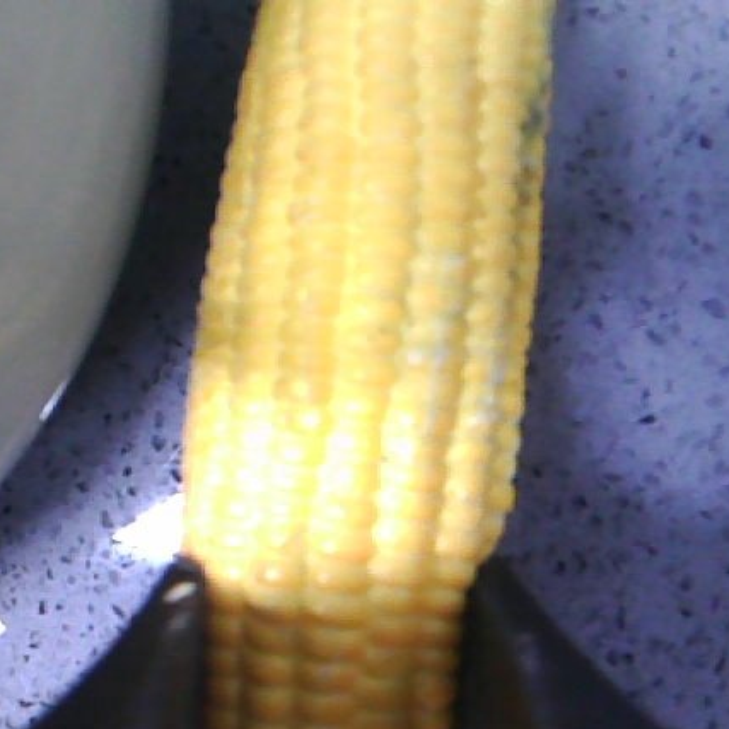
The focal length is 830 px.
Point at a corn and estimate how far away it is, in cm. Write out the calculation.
Location: (374, 260)
Endpoints: (189, 389), (517, 424)
Apparent size = √((517 - 189)² + (424 - 389)²) = 330 px
Physical size ≈ 4.1 cm
Depth = focal length × physical size / apparent size = 830 × 4.1 / 330 = 10.3 cm
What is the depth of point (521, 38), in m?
0.10
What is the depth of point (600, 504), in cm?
13.7
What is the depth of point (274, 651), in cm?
9.6
